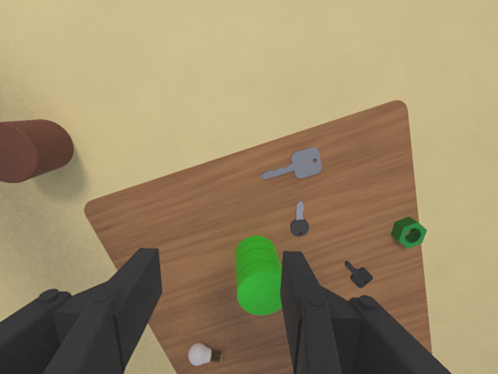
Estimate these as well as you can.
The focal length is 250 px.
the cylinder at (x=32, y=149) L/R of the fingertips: left
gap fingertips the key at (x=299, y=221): 5.9 inches
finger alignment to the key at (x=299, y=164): 2.3 inches to the right, 0.7 inches up
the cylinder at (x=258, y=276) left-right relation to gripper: right
